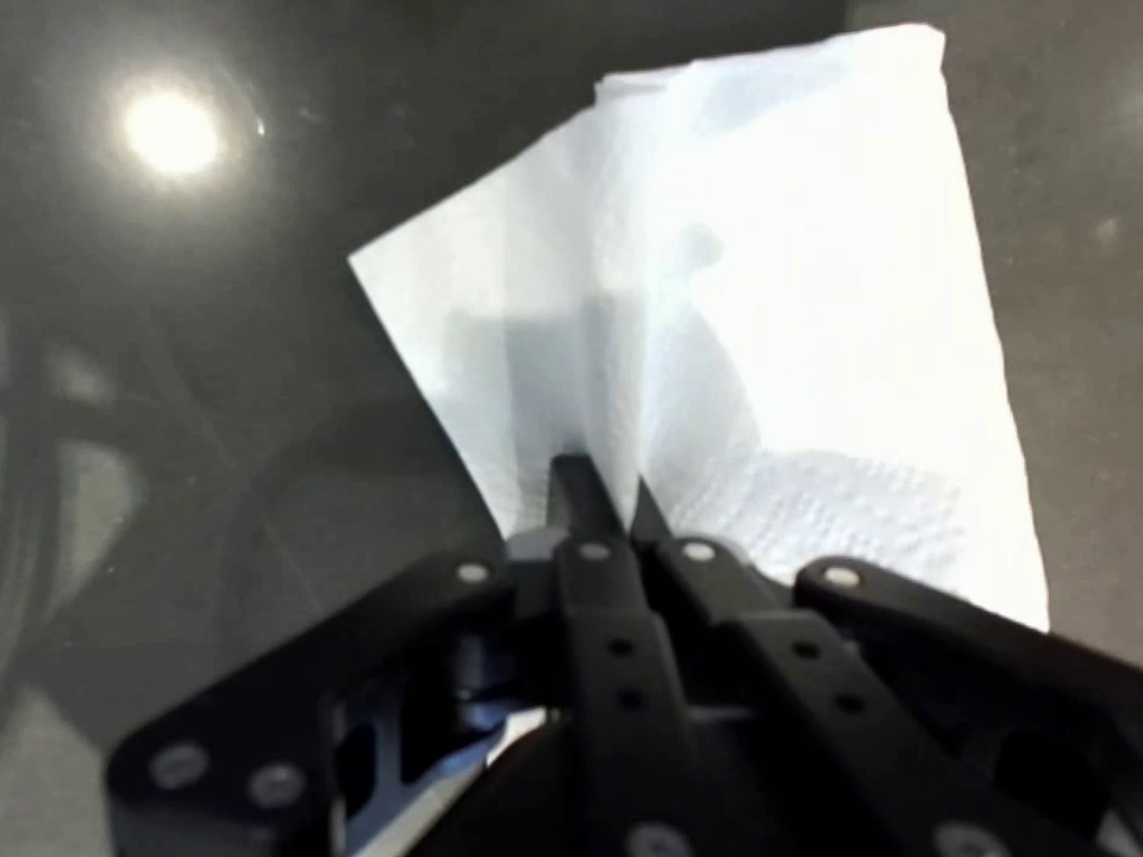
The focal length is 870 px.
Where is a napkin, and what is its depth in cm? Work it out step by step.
Position in the image: (687, 305)
Edge pixels: (442, 424), (991, 320)
Size in pixels = √((991 - 442)² + (424 - 320)²) = 559 px
True size ≈ 10.6 cm
Distance from the camera = focal length × true size / size in pixels = 870 × 10.6 / 559 = 16.5 cm
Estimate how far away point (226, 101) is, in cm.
15.9
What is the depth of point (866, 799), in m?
0.076
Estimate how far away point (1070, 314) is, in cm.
16.7
